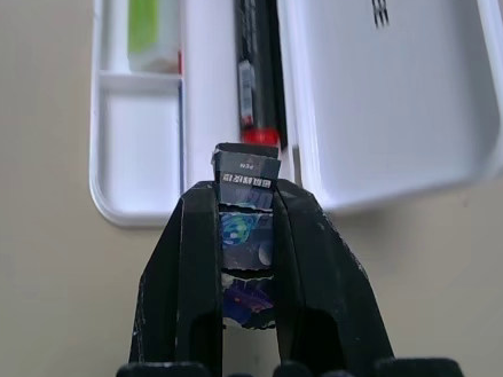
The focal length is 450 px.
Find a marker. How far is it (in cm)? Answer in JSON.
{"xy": [256, 81], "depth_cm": 20.5}
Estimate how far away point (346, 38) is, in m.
0.191
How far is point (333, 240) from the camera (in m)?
0.094
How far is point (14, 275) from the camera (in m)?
0.177
